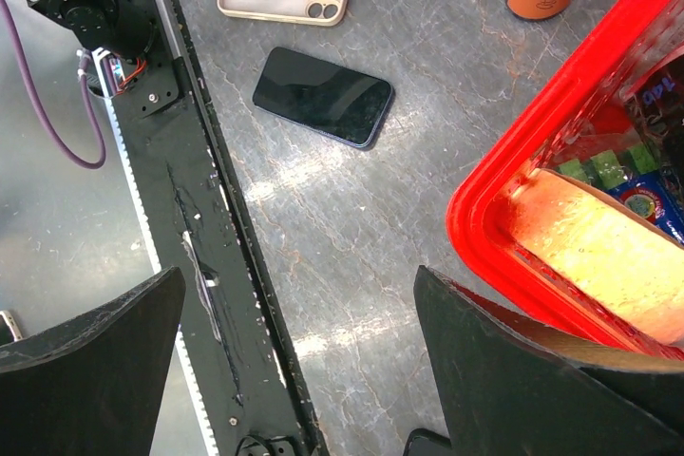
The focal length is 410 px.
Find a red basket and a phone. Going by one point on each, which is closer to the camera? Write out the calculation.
Red basket: pixel (639, 32), depth: about 13.8 cm
Phone: pixel (318, 94), depth: about 42.7 cm
Compare the depths: 13.8 < 42.7
Answer: red basket
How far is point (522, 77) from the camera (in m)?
0.367
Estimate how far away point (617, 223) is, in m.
0.183
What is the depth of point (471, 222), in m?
0.158
